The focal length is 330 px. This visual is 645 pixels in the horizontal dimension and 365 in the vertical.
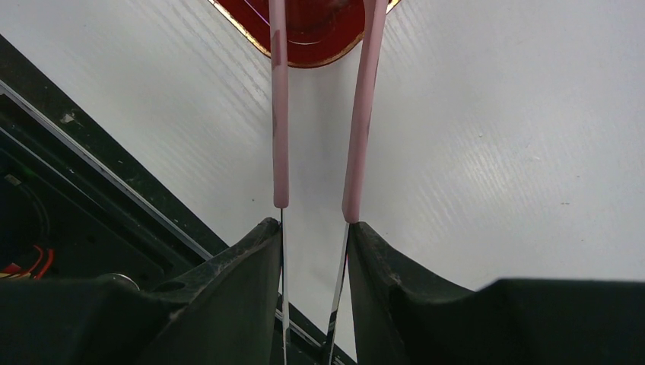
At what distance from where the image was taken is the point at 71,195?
7.49 inches

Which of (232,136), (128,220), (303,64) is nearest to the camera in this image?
(303,64)

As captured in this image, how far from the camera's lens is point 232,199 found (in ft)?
0.662

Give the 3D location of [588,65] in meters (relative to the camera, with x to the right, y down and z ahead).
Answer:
(0.139, -0.060, 0.169)

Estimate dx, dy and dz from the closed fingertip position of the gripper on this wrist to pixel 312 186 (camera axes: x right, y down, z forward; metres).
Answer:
(-0.002, -0.015, 0.049)

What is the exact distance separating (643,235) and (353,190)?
217 mm

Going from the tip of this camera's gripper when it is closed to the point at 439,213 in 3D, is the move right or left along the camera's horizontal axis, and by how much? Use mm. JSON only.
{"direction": "right", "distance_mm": 79}

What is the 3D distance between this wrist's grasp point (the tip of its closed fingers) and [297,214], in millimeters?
60

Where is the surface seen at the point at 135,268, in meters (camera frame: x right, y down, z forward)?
(-0.121, 0.057, 0.214)

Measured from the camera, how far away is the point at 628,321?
0.102 feet

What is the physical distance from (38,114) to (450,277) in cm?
28.4

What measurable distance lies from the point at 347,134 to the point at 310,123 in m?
0.022

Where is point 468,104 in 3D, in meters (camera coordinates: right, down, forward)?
(0.080, -0.042, 0.177)

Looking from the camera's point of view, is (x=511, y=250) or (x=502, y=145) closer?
(x=502, y=145)

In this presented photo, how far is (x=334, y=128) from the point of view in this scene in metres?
0.182

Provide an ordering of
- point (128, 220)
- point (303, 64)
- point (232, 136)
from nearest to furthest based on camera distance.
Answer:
point (303, 64), point (232, 136), point (128, 220)

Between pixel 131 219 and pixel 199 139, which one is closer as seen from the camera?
pixel 199 139

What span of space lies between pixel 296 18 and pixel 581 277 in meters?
0.264

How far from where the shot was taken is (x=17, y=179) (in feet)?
0.584

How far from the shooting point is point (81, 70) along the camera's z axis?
16.5cm

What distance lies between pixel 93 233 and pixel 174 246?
47 millimetres

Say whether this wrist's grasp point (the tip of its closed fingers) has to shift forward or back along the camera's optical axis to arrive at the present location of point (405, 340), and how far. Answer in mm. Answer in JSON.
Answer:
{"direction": "back", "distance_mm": 93}

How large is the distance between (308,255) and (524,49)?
0.566 feet

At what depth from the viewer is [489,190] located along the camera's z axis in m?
0.202

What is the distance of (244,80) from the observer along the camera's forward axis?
16.9 centimetres

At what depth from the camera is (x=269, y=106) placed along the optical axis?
0.176m
